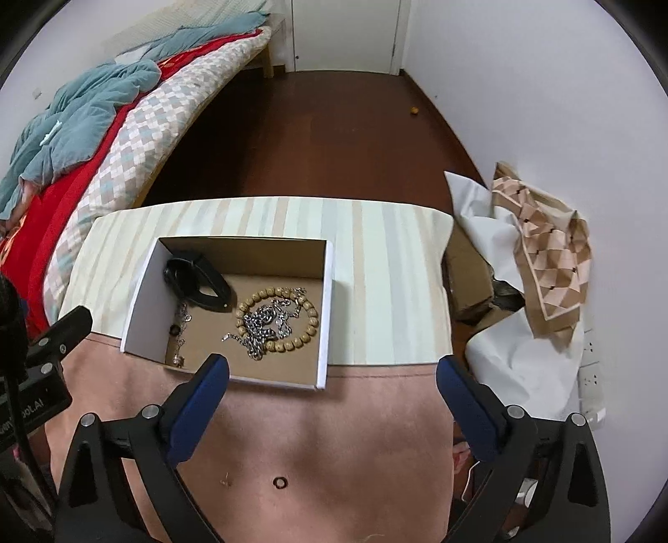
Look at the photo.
<question>Please tell me whether point x=389, y=97 or the open cardboard box at pixel x=326, y=300 is farther from the camera.</question>
<answer>point x=389, y=97</answer>
<question>How far is the pink cloth at pixel x=335, y=439 from where the picture was taken? Measure in cm. Round it. Say it as you would aloud.</question>
<answer>twenty-one centimetres</answer>
<question>Distance between the patterned scarf at pixel x=547, y=267 and point x=527, y=317 please
Measure in cm. Round it. Say it as you would aloud.</question>
<answer>fourteen centimetres</answer>
<question>From this vantage point, how far off is the patterned scarf at pixel x=547, y=267? Measure in cm. Round it. Say it as you would aloud.</question>
<answer>forty-eight centimetres</answer>
<question>how far between the open cardboard box at pixel x=326, y=300 and the pink cloth at pixel x=335, y=439
Measure in cm. Round it. Say it as you would aloud.</question>
<answer>thirteen centimetres</answer>
<question>please estimate depth for point x=262, y=126
Measure in cm. Round it. Say it as you would aloud.</question>
<answer>one hundred fourteen centimetres</answer>
<question>Which sits in front relative to the camera, point x=527, y=317 or point x=237, y=112?</question>
<answer>point x=527, y=317</answer>
